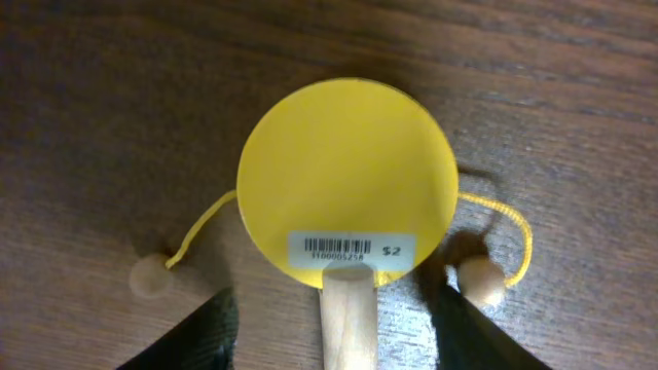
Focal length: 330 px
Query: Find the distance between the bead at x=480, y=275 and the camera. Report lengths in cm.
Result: Depth: 9.0 cm.
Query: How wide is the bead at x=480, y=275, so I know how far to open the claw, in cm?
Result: That'd be about 1.2 cm.
